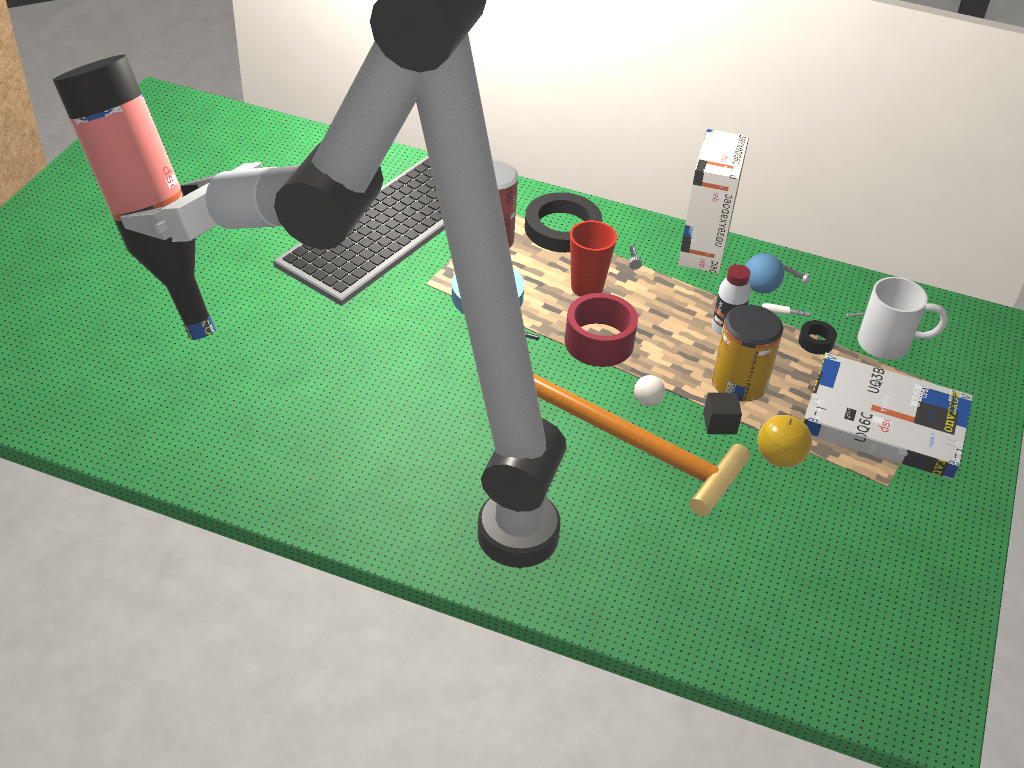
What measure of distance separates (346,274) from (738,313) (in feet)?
1.795

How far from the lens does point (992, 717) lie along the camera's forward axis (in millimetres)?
2133

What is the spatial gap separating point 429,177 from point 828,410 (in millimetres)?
715

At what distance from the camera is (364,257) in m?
1.817

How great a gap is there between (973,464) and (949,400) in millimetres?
91

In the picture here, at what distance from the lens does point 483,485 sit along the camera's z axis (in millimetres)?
1394

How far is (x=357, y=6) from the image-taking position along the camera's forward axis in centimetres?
227.2

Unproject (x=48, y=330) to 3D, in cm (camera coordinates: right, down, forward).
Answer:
(-61.6, -7.1, 170.4)

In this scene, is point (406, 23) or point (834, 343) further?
point (834, 343)

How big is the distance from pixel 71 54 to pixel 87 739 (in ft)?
6.807

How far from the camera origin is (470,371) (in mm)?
1689

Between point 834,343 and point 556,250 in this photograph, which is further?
point 556,250

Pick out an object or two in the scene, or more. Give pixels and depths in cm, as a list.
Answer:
- mug (896, 318): 169.5 cm
- ball (765, 273): 179.1 cm

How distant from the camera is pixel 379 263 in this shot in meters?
1.810

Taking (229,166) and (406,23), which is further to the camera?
(229,166)

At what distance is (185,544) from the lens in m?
2.301

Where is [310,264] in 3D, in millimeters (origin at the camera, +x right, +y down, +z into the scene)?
(-283, -168, 1800)

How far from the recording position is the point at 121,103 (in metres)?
1.271
